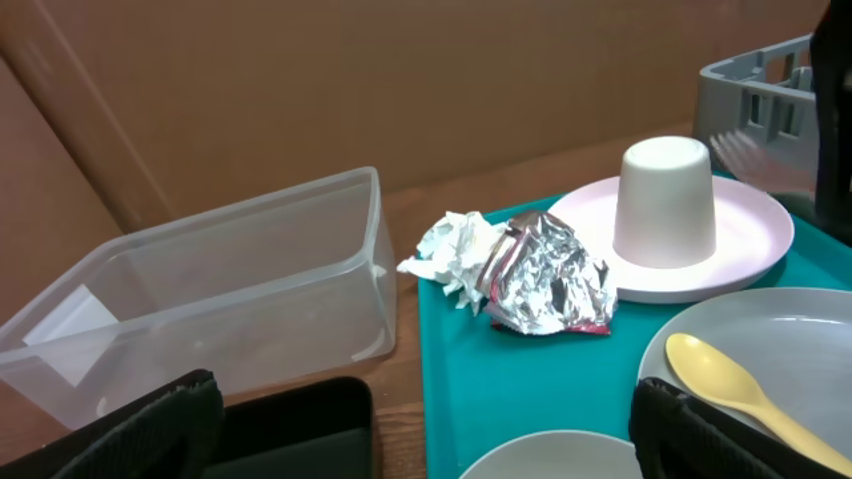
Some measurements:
The white cup is how far from the camera?
311mm
How long does the white cup measure from end to end?
101mm
